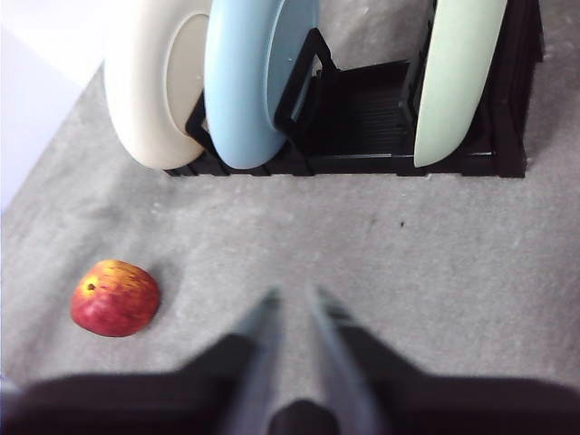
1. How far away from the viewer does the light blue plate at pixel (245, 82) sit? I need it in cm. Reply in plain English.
From where the picture was taken, the light blue plate at pixel (245, 82) is about 27.5 cm away.
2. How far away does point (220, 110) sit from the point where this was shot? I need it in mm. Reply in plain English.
The camera sees point (220, 110) at a depth of 278 mm.
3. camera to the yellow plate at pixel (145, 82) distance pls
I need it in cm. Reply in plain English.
The distance between the lens and the yellow plate at pixel (145, 82) is 34.5 cm.
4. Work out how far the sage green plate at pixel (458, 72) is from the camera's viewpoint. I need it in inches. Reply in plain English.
In camera coordinates, the sage green plate at pixel (458, 72) has a depth of 7.6 in.
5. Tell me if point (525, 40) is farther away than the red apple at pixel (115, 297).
no
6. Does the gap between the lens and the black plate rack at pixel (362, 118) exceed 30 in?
no
